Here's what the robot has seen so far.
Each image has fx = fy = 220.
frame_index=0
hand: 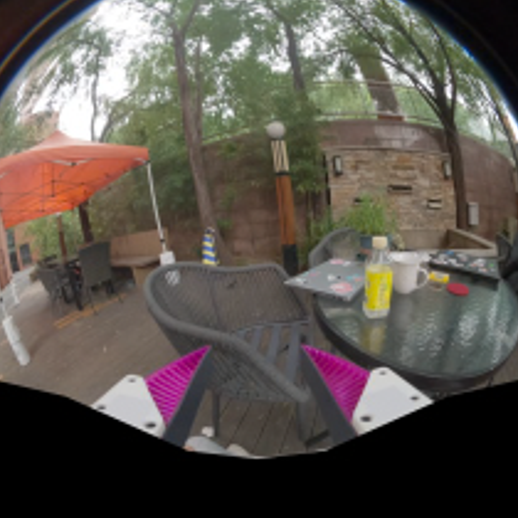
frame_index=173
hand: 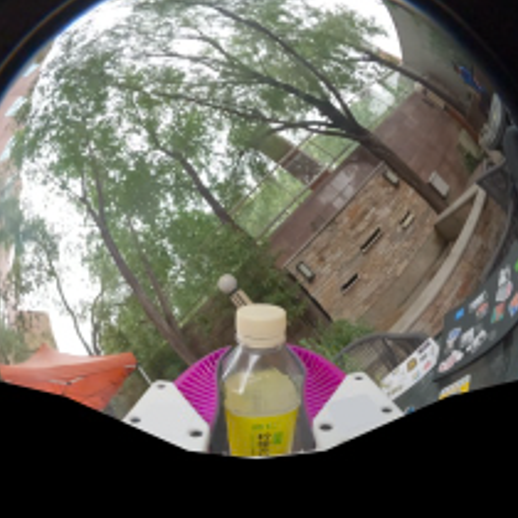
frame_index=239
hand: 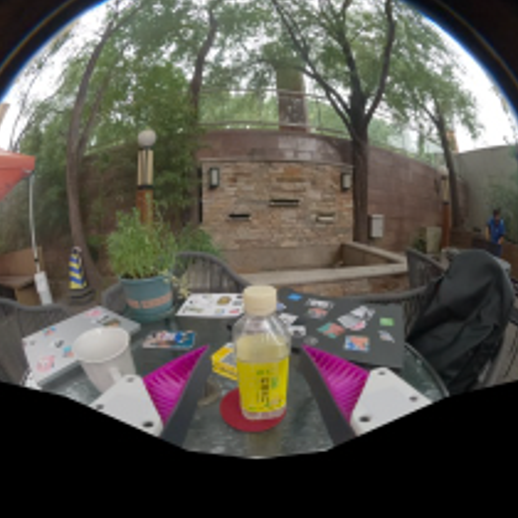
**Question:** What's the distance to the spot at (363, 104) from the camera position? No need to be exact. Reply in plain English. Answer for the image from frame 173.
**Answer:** Close to 3.2 metres.

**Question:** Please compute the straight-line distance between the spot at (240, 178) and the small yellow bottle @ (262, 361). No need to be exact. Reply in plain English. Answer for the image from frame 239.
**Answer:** I get 3.4 metres.

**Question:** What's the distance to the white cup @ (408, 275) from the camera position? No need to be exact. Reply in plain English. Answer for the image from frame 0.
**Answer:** Looks like 0.5 metres.

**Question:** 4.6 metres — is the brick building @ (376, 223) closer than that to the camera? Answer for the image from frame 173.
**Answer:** yes

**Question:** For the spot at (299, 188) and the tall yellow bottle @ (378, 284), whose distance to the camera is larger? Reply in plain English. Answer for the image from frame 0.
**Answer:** I'd go with the spot at (299, 188).

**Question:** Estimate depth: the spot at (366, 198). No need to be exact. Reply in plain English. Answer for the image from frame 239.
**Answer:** Around 3.5 metres.

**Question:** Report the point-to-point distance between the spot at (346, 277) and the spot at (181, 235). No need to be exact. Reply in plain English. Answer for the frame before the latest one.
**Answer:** Estimated: 2.7 metres.

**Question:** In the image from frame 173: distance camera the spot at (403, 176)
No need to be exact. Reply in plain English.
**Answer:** Estimated at 3.0 metres.

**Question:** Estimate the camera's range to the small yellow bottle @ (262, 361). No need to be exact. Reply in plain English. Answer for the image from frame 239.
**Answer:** 0.2 metres.

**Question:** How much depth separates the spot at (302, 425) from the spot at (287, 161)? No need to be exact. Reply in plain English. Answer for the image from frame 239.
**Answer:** The spot at (287, 161) sits 3.1 metres further back.

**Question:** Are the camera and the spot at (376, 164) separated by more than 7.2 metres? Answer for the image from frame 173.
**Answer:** no

